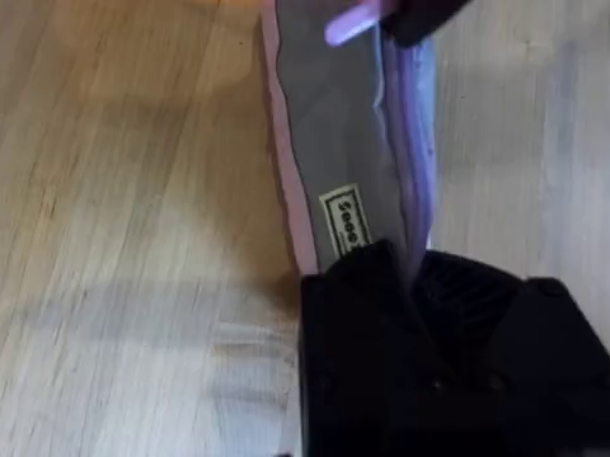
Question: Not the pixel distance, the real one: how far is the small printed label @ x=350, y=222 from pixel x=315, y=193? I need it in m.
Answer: around 0.023 m

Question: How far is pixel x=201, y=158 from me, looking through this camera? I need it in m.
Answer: around 0.274 m

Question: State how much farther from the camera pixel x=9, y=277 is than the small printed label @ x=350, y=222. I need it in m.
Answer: around 0.038 m

